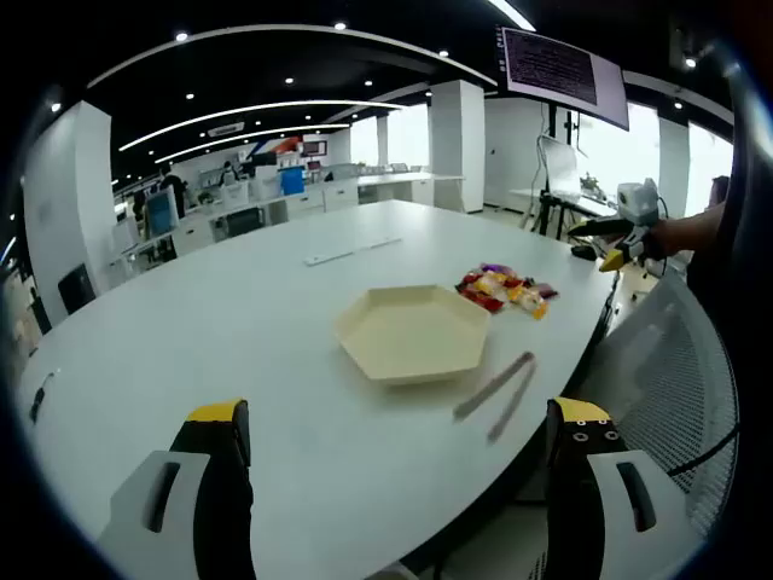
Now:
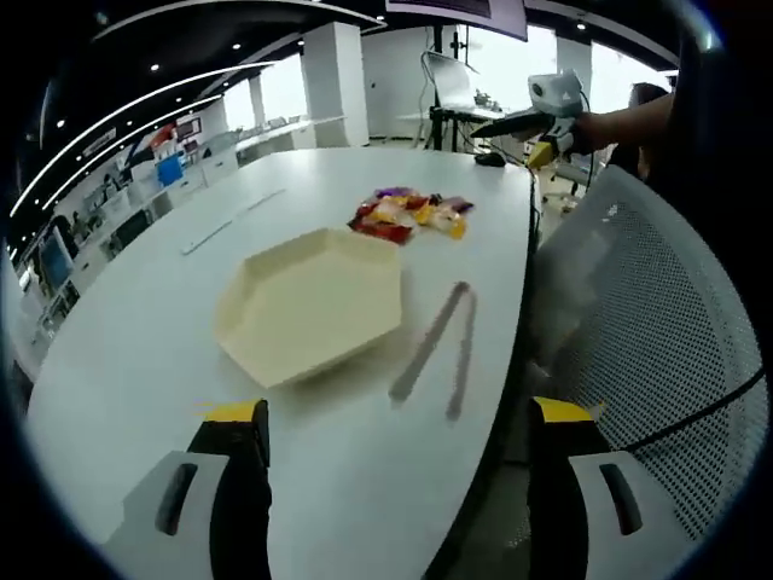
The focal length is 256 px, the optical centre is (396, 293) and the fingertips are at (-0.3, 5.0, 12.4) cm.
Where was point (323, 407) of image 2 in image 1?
[403, 408]
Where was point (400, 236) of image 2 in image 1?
[493, 306]
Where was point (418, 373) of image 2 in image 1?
[478, 405]
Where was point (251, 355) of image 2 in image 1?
[360, 358]
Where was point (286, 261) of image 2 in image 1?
[400, 300]
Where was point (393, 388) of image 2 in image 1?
[457, 409]
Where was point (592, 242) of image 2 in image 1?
[646, 334]
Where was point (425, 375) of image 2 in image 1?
[482, 407]
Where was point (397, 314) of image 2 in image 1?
[477, 359]
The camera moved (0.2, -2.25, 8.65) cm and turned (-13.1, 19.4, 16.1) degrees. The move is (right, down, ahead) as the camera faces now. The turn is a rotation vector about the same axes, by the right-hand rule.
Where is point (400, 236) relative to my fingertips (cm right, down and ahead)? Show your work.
In image 1: (493, 306)
Lens distortion: small
Without the rotation = (493, 306) rotated by (13.1, -19.4, -16.1) degrees = (396, 234)
Shift in x = 396 - 400 = -4 px, too small to triangulate
Depth by eye ≈ 34.6 cm
Right of the camera = (x - centre x) * depth / focal length = (400 - 396) * 34.6 / 256 = 0.5 cm
Down from the camera = (y - centre y) * depth / focal length = (236 - 293) * 34.6 / 256 = -7.7 cm
From the fingertips = (right, down, depth) - fingertips = (0.5, -7.7, 34.6) - (-0.3, 5.0, 12.4) = (0.8, -12.7, 22.2) cm
Between the fingers? no
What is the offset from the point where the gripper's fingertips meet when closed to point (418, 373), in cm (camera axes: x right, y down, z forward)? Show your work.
In image 1: (478, 405)
Lens distortion: too large to triangulate
Depth by eye ≈ 20.4 cm
Right of the camera ≈ 1.8 cm
Down from the camera ≈ 6.7 cm
From the fingertips = (right, down, depth) - fingertips = (1.8, 6.7, 20.4) - (-0.3, 5.0, 12.4) = (2.1, 1.7, 8.0) cm
Between the fingers? no
